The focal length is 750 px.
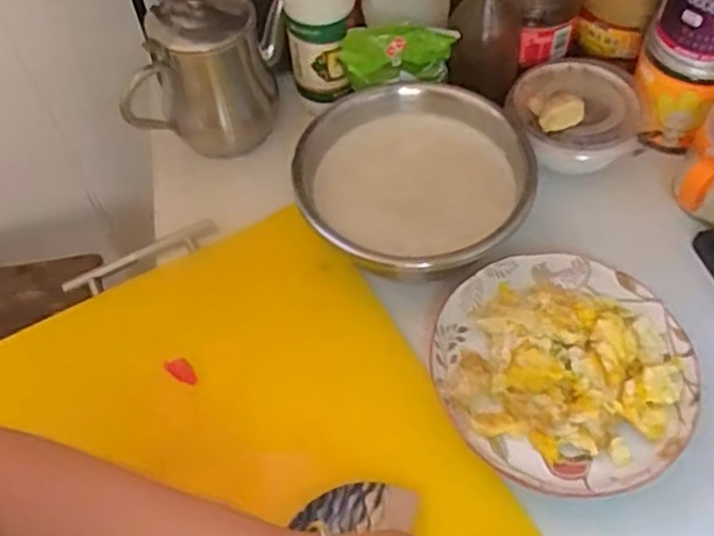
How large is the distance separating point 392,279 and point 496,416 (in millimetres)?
154

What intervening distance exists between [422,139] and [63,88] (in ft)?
2.24

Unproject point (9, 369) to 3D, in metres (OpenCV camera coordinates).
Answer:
(-0.299, 0.086, 0.653)

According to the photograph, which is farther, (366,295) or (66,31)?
(66,31)

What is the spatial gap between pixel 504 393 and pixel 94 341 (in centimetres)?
35.5

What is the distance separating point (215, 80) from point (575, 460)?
0.47 metres

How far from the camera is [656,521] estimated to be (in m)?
0.56

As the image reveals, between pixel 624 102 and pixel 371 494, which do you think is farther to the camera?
pixel 624 102

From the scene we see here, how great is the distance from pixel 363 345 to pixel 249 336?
10.2 centimetres

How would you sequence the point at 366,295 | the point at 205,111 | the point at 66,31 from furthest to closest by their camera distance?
the point at 66,31 > the point at 205,111 > the point at 366,295

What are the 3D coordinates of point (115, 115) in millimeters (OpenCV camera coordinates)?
(-380, -239, 1161)

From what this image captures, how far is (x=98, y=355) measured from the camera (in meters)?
0.66

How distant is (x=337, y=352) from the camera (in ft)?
2.10

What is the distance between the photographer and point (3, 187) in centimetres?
120.3

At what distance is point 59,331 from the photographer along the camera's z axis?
670 mm

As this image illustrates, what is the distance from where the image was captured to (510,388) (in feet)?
1.96

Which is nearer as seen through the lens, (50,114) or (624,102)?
(624,102)

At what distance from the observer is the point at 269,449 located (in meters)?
0.61

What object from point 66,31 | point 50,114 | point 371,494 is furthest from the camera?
point 50,114

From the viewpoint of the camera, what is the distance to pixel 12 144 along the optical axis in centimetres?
117.9

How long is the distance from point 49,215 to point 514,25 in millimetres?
855

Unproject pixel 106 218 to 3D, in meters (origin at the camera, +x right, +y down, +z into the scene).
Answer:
(-0.417, -0.083, 1.246)

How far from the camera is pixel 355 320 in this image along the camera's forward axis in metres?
0.65
